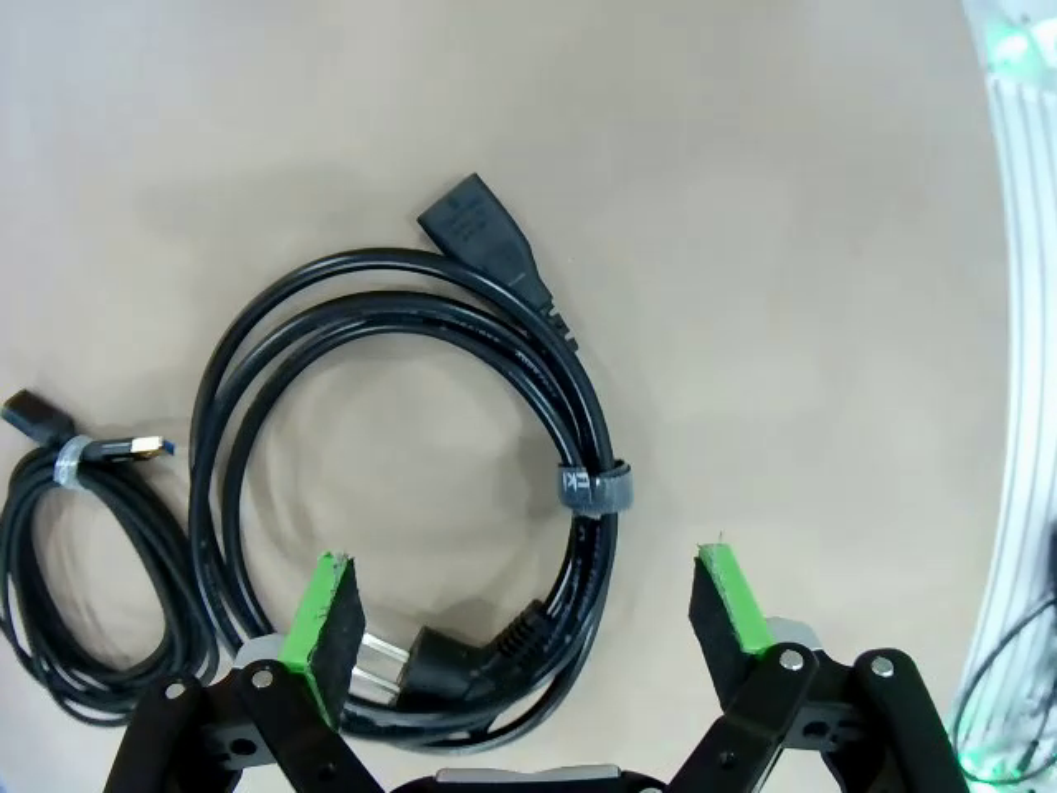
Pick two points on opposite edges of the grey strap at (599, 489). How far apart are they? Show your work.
Real size ≈ 2.0 cm
Endpoints: (560, 493), (631, 486)
Apparent size = √((631 − 560)² + (493 − 486)²) = 71 px
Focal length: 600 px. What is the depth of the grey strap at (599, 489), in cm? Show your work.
Depth = focal length × real size / apparent size = 600 × 2.0 / 71 = 16.9 cm
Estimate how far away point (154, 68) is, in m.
0.171
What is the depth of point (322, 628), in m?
0.109
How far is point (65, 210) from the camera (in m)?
0.179
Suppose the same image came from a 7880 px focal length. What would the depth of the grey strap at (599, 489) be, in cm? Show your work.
Depth = focal length × real size / apparent size = 7880 × 2.0 / 71 = 222.0 cm
